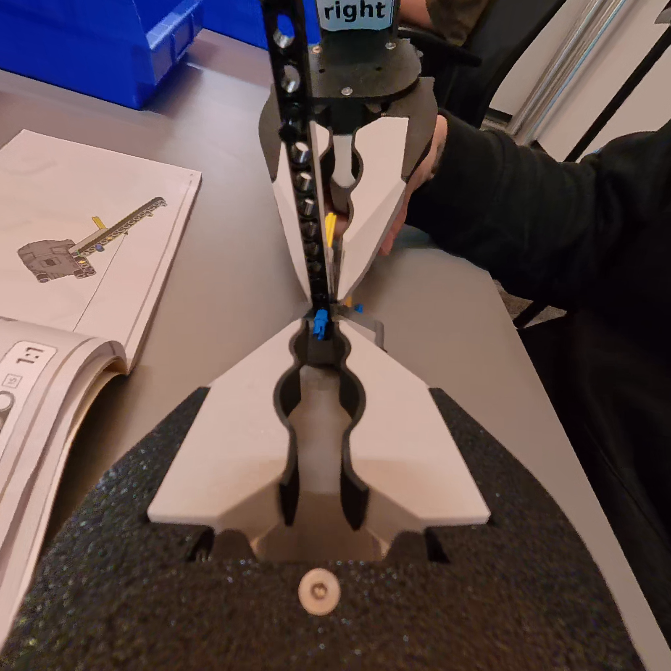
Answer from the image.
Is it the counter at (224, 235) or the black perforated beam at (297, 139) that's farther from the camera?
The counter is deeper.
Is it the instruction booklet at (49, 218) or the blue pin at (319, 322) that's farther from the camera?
The instruction booklet is deeper.
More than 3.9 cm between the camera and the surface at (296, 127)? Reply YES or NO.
YES.
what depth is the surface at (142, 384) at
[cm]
Looks like 16.7 cm.
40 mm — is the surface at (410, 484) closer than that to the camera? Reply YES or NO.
NO.
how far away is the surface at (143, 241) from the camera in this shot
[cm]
Roughly 22.5 cm from the viewpoint.
